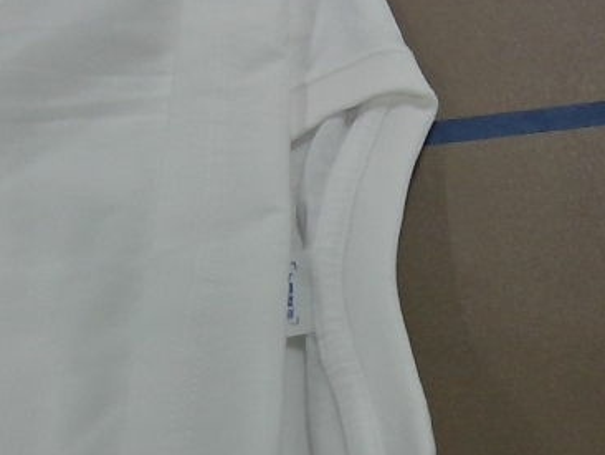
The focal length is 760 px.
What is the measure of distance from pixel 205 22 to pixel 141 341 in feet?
0.415

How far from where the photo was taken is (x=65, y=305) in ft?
0.812

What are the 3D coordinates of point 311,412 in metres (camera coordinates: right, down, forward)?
(0.003, 0.051, 0.210)

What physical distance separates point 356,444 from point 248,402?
32 millimetres

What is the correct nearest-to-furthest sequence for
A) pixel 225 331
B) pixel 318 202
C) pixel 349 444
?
pixel 349 444 → pixel 225 331 → pixel 318 202

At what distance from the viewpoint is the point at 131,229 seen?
255mm

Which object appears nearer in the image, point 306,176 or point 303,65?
point 306,176

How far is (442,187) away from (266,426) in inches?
3.95

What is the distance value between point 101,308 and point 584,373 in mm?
148

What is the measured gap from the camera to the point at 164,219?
252 mm

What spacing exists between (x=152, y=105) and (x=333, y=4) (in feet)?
0.248

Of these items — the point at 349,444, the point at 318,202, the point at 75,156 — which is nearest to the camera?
the point at 349,444

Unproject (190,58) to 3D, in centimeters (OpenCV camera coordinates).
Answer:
(-4.1, -6.2, 28.5)

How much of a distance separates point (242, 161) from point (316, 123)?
0.096 ft

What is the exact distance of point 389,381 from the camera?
0.205m

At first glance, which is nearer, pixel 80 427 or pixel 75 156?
pixel 80 427

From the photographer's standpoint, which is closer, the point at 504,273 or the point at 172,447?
the point at 172,447

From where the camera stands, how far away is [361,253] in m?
0.235

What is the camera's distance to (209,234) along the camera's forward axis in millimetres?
244

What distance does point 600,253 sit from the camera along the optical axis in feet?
0.756

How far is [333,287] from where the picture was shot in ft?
0.753

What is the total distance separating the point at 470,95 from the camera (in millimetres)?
270

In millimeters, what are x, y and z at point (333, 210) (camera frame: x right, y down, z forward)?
(10, -5, 244)
